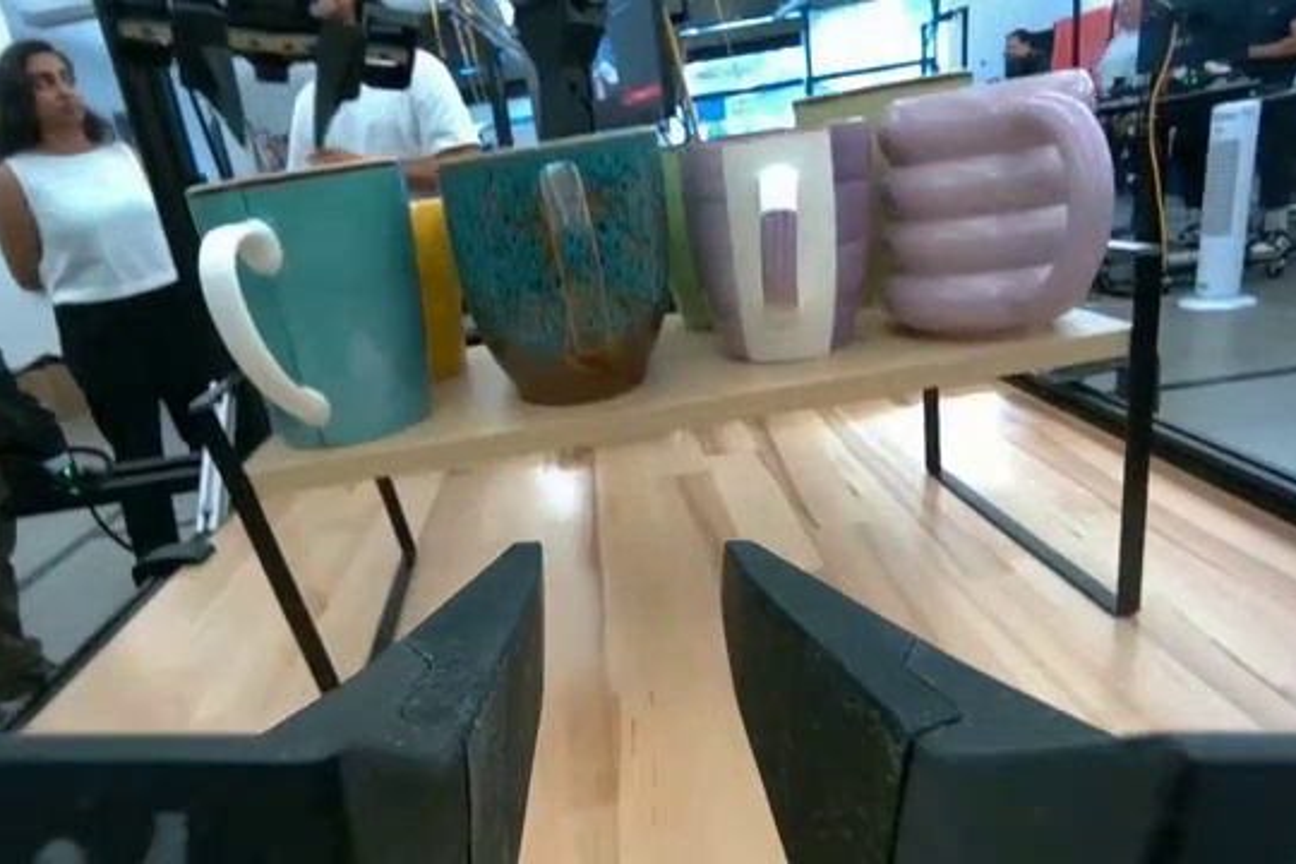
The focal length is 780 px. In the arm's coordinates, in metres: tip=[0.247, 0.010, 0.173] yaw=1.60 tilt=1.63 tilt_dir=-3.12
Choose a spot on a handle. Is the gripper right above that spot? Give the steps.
Handle: at (1050, 109)
Going straight down, the gripper lands: below the picture
Error right in the picture ≈ 0.184 m
Error up in the picture ≈ 0.226 m
Picture right, in the arm's axes = (cos(yaw), sin(yaw)) = (cos(1.60), sin(1.60)) = (-0.029, 1.000)
Picture up, in the arm's axes = (-sin(yaw), cos(yaw)) = (-1.000, -0.029)
Move = error right × picture right + error up × picture up = 0.184 × (-0.029, 1.000) + 0.226 × (-1.000, -0.029) = (-0.231, 0.177) m
New position = tip + move = (0.247, 0.010) + (-0.231, 0.177) = (0.016, 0.187) m
Length of the move = √((-0.231)² + 0.177²) = 0.291 m
Lined up (within 0.02 m)? 0.291 ≥ 0.02, so no
